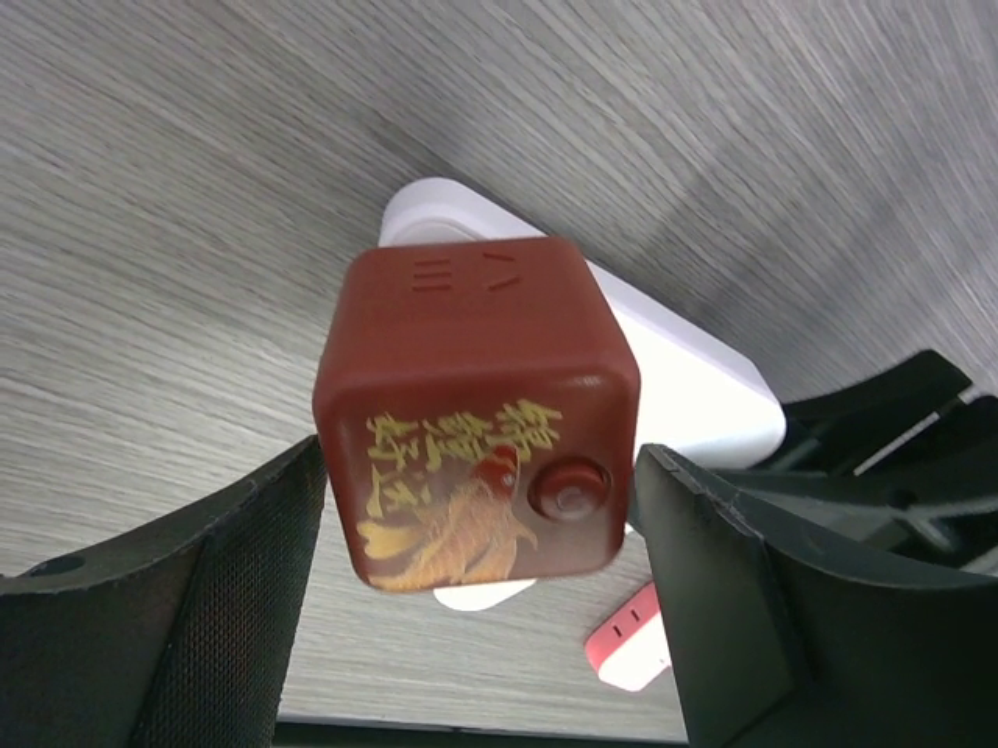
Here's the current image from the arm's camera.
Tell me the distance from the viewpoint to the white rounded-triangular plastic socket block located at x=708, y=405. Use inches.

7.4 inches.

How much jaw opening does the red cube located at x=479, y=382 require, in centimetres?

5.7 centimetres.

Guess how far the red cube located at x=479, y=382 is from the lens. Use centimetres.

10.6 centimetres.

